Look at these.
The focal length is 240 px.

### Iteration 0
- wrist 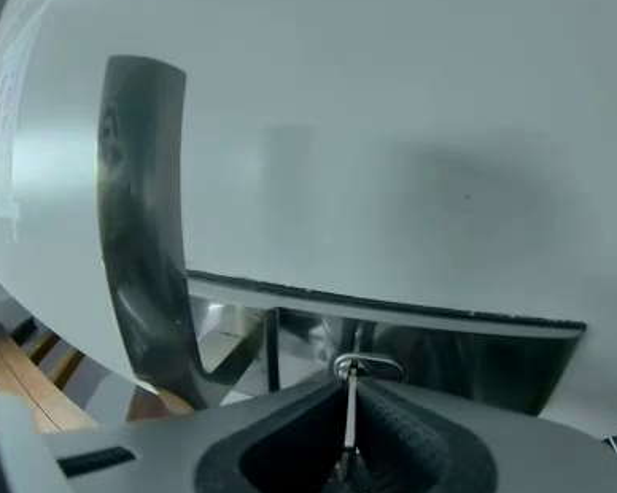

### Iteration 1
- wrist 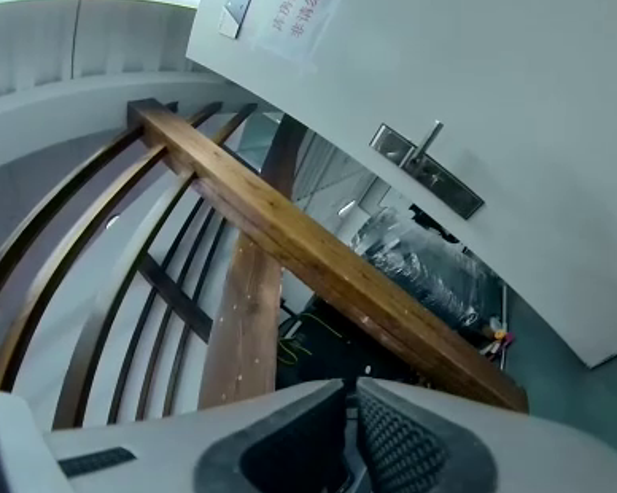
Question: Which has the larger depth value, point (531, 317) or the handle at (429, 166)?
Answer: point (531, 317)

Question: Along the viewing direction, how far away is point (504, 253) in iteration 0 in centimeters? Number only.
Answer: 9.7

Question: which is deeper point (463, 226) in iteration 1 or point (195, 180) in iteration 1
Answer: point (195, 180) in iteration 1

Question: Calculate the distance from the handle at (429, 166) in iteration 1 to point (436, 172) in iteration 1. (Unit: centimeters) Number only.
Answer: 2.4

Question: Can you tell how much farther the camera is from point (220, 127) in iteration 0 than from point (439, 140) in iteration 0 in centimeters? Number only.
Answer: 2.8

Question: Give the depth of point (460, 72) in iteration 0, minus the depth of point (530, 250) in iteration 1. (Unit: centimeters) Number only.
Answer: -41.7

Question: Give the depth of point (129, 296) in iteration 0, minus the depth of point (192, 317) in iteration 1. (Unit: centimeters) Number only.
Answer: -186.5

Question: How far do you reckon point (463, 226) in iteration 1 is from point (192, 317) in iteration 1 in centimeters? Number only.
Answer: 207.7

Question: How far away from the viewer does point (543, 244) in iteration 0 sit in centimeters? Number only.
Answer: 8.9

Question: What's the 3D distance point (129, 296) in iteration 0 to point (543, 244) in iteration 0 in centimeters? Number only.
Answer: 18.6

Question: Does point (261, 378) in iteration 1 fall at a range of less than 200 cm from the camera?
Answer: Yes.

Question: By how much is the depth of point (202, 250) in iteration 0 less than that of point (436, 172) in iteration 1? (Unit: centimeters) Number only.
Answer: 43.4

